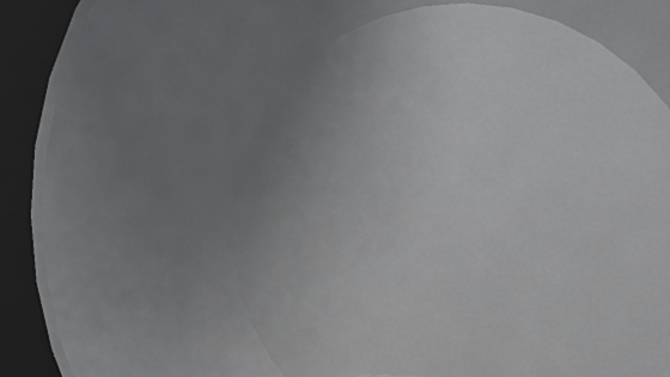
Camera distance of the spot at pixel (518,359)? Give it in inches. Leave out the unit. 5.1
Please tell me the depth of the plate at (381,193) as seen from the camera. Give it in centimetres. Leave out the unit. 13.3
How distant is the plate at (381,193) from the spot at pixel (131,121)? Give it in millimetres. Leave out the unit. 56
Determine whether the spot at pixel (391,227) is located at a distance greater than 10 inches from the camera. no
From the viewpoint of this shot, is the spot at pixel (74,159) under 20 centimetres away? yes
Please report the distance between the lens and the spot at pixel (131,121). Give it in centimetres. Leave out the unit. 13.5
